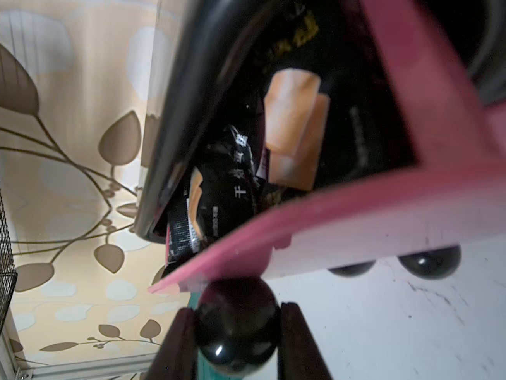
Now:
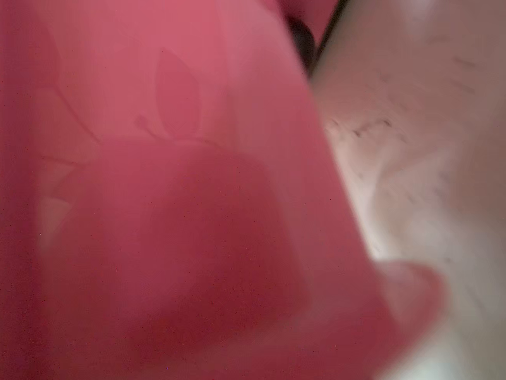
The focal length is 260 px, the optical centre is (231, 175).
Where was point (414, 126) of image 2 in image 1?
[476, 320]
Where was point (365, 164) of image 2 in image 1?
[421, 314]
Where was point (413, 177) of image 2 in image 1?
[468, 348]
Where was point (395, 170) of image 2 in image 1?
[451, 335]
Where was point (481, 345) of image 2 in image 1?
out of view
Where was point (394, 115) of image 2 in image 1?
[459, 302]
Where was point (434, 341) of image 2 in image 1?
out of view
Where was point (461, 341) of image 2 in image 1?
out of view
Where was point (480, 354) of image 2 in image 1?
out of view
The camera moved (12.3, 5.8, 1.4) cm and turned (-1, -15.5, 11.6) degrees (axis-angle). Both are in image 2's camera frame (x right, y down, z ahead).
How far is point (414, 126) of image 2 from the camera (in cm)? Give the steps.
In image 1: (476, 320)
Lens distortion: small, but non-square pixels can throw off triangulation
Estimated depth ≈ 9.2 cm
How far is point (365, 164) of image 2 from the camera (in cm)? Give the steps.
In image 1: (421, 314)
Lens distortion: small, but non-square pixels can throw off triangulation
Estimated depth ≈ 12.1 cm
